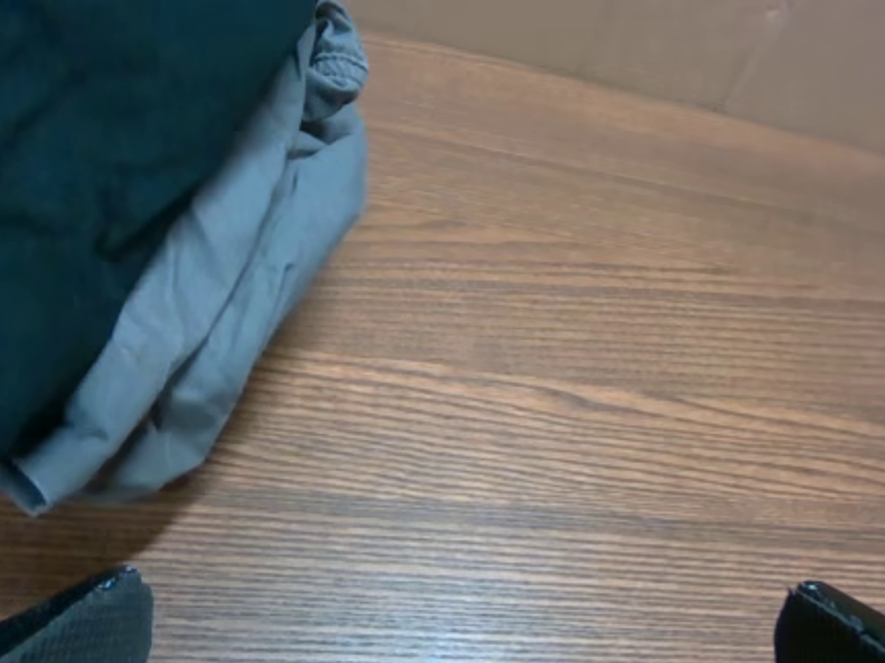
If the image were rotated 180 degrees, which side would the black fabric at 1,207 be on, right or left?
right
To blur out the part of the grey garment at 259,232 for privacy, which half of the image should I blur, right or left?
left
